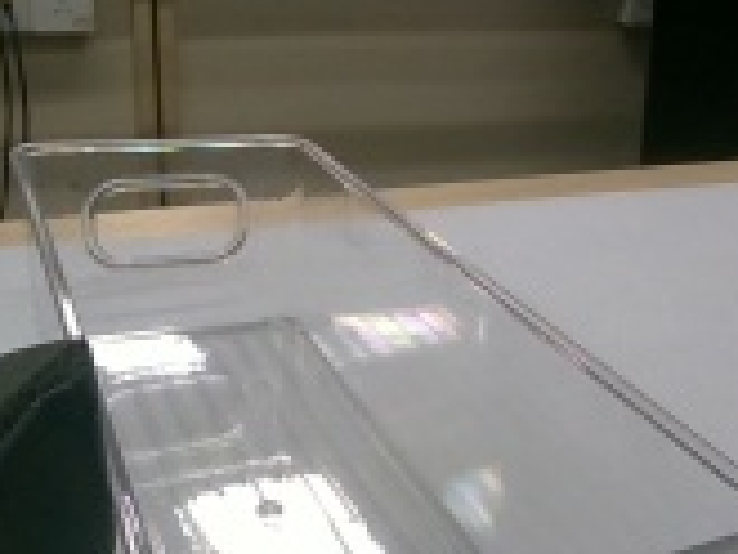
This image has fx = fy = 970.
How far is the point at x=360, y=100 from me, looking through this camera? A rough figure will do. Answer: About 174 cm from the camera.
Measure the bin seen at x=413, y=516 to the point at x=686, y=261, straight line. A rough figure will do. It may not be in the frame, in which case answer "none". Answer: I get 26 cm.
How far does the point at x=632, y=252 lie from the point of view of this shot? A rough figure will do. Answer: Depth: 48 cm.
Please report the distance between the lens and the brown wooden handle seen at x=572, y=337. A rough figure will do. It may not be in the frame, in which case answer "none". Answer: none
